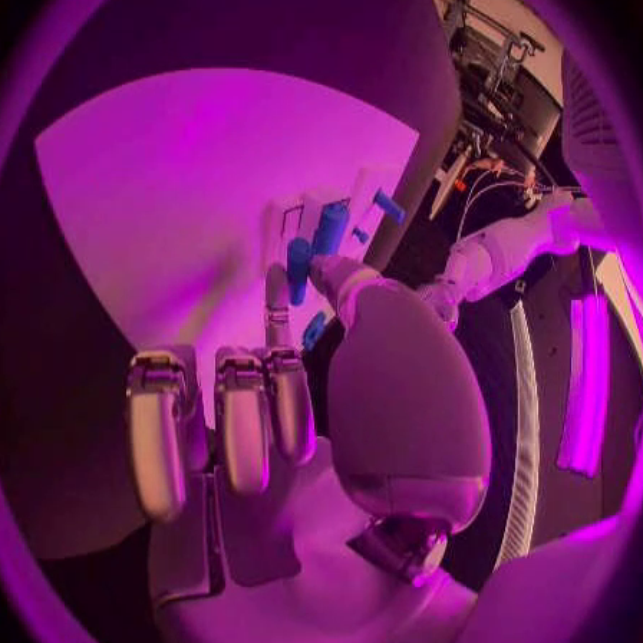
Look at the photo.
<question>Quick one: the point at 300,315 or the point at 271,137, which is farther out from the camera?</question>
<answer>the point at 300,315</answer>
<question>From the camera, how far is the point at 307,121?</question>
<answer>10.2 cm</answer>
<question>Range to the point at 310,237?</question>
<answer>16.1 cm</answer>
